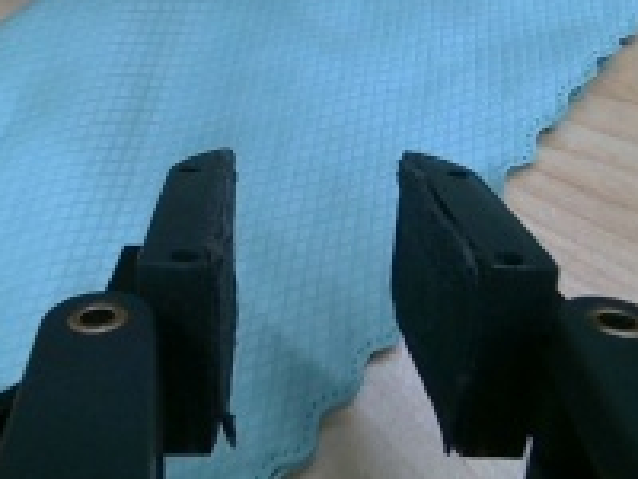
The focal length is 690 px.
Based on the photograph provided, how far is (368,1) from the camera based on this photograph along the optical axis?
184 millimetres

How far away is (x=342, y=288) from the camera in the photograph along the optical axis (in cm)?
14.2

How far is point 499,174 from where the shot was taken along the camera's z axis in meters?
0.16

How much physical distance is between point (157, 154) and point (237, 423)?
63 mm

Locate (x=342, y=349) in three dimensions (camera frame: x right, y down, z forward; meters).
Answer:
(0.004, 0.021, 0.136)

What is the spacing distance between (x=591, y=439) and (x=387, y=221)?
0.09 metres

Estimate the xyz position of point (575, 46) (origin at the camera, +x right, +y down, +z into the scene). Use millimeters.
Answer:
(65, -50, 180)

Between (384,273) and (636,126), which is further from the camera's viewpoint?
(636,126)

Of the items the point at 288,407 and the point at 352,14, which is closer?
the point at 288,407

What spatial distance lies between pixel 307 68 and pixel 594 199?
73 millimetres

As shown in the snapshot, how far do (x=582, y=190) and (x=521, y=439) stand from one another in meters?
0.09

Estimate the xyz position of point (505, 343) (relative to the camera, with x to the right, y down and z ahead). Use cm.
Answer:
(2.0, 1.1, 7.7)

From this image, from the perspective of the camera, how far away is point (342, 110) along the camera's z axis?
165 mm

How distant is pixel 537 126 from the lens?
0.17m

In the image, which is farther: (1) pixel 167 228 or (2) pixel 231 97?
(2) pixel 231 97

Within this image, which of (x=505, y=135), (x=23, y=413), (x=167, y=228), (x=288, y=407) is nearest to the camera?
(x=23, y=413)

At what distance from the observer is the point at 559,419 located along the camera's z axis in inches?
2.93

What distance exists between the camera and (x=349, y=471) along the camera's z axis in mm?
126

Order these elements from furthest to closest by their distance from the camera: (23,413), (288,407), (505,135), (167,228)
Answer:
1. (505,135)
2. (288,407)
3. (167,228)
4. (23,413)

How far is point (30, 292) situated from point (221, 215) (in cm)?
7.3

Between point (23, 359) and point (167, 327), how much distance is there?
0.07 metres

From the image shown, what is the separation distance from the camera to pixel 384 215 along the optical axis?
0.15 metres

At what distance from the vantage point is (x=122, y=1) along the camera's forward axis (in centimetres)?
17.8
